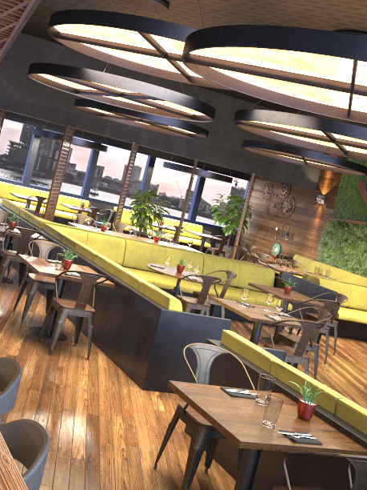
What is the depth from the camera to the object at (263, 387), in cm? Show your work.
Edge pixels: (267, 374), (262, 405)
Real span parallel to the image plane: about 20.2 cm
Span in pixels = sqrt((267 - 262)^2 + (405 - 374)^2) = 31 px
Focal length: about 710 px
Depth = focal length * real span / span in pixels = 710 * 20.2 / 31 = 462.6 cm
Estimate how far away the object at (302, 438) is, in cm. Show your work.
Edge pixels: (278, 430), (321, 444)
Real span parallel to the image plane: about 25.8 cm
Span in pixels = sqrt((321 - 278)^2 + (444 - 430)^2) = 45 px
Depth = focal length * real span / span in pixels = 710 * 25.8 / 45 = 407.1 cm
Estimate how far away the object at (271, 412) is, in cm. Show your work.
Edge pixels: (276, 395), (266, 426)
Real span parallel to the image plane: about 19.2 cm
Span in pixels = sqrt((276 - 266)^2 + (426 - 395)^2) = 33 px
Depth = focal length * real span / span in pixels = 710 * 19.2 / 33 = 413.1 cm
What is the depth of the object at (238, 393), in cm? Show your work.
Edge pixels: (221, 388), (255, 393)
Real span parallel to the image plane: about 23.0 cm
Span in pixels = sqrt((255 - 221)^2 + (393 - 388)^2) = 34 px
Depth = focal length * real span / span in pixels = 710 * 23.0 / 34 = 480.3 cm
